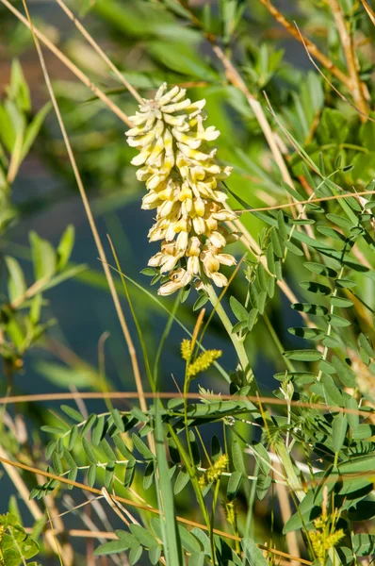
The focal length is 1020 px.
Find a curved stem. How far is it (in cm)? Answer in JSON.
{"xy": [232, 336], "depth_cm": 52.4}
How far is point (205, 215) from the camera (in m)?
0.520
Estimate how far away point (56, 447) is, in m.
0.537
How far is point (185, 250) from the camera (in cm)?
52.0
